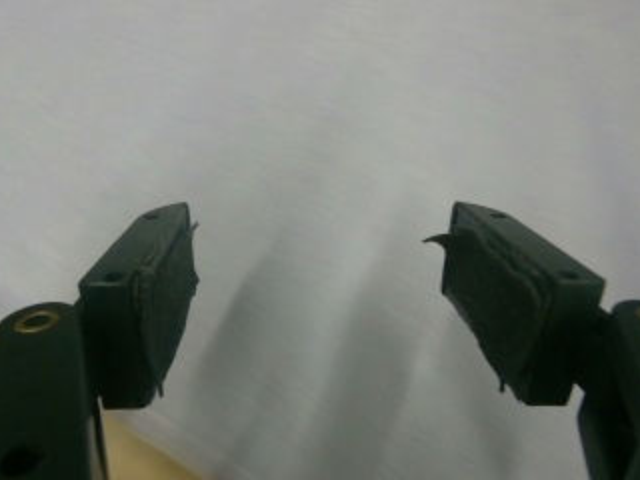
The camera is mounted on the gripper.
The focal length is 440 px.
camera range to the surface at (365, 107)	18 centimetres
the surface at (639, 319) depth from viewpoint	7 centimetres
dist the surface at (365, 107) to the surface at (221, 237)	8 centimetres
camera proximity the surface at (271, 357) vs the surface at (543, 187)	The surface at (271, 357)
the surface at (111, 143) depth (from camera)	16 centimetres
